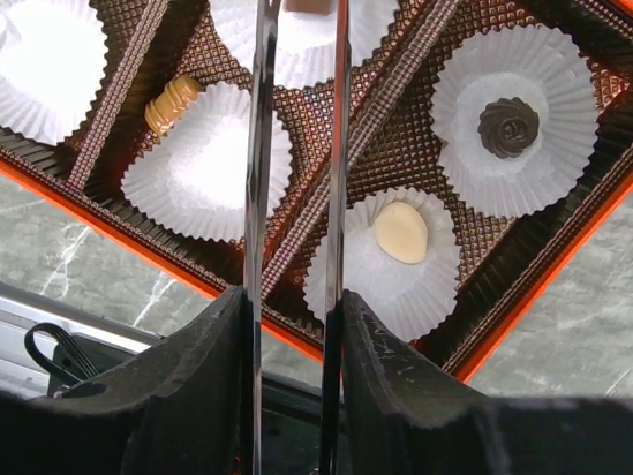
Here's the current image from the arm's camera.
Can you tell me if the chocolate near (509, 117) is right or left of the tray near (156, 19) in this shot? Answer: right
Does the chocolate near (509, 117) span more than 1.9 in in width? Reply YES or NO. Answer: NO
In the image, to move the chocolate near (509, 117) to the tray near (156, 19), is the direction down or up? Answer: up
